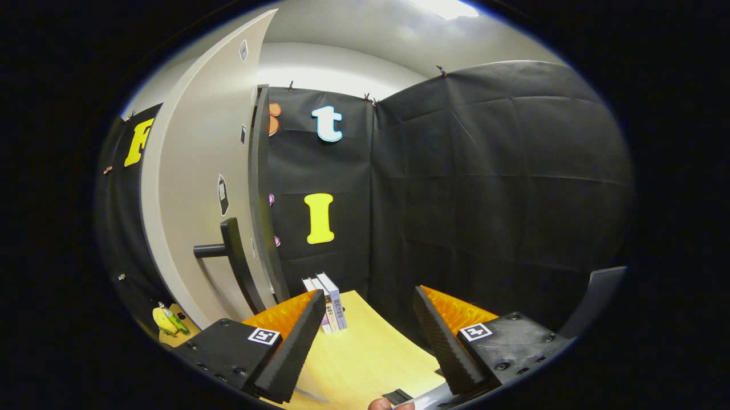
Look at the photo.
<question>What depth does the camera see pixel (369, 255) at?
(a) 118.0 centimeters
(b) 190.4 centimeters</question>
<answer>a</answer>
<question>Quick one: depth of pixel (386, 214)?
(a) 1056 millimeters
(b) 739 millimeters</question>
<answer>a</answer>
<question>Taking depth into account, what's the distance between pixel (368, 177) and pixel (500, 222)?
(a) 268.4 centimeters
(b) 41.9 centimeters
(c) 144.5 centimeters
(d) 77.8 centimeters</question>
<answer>d</answer>
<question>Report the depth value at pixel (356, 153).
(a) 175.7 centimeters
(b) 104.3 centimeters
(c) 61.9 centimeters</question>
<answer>b</answer>
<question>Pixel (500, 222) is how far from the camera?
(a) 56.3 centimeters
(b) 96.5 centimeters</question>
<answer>a</answer>
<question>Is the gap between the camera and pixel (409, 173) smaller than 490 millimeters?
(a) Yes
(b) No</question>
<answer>b</answer>
